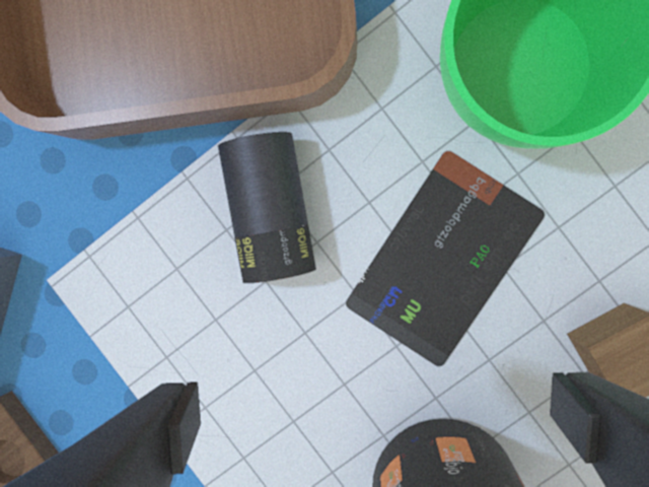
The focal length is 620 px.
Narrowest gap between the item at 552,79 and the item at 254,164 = 6.7 cm
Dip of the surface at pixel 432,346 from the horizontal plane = 0°
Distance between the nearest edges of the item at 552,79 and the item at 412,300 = 1.4 cm
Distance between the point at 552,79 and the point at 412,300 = 11.4 cm
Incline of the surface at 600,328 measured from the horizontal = 90°
